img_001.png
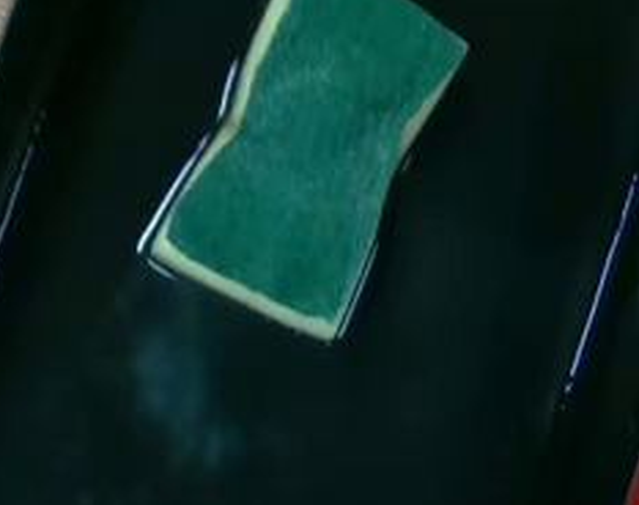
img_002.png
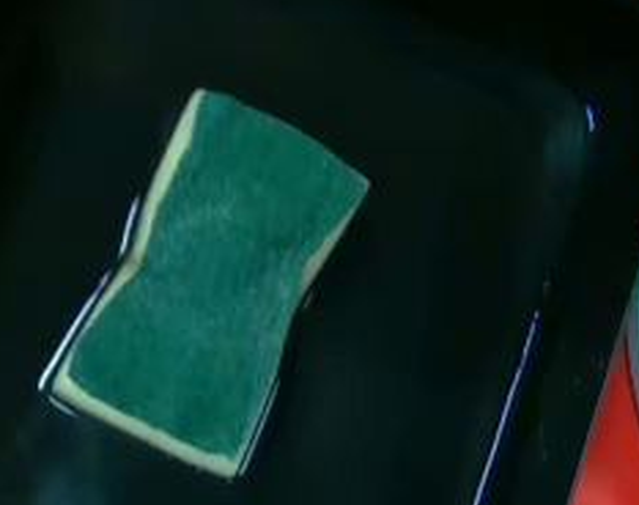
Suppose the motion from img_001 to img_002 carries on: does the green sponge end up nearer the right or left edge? left
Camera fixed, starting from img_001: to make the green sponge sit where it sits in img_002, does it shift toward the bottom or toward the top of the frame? toward the bottom
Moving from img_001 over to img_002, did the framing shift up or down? up
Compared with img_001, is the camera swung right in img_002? yes
